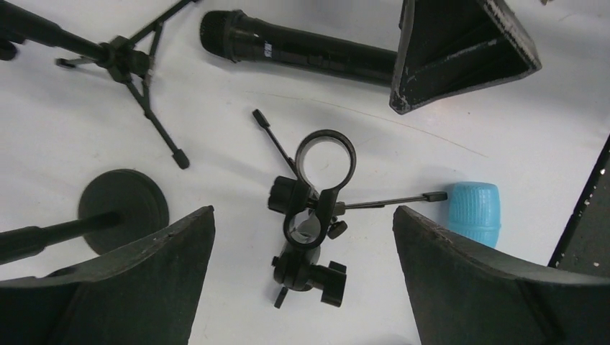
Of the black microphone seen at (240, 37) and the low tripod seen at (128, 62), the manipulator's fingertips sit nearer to the black microphone.
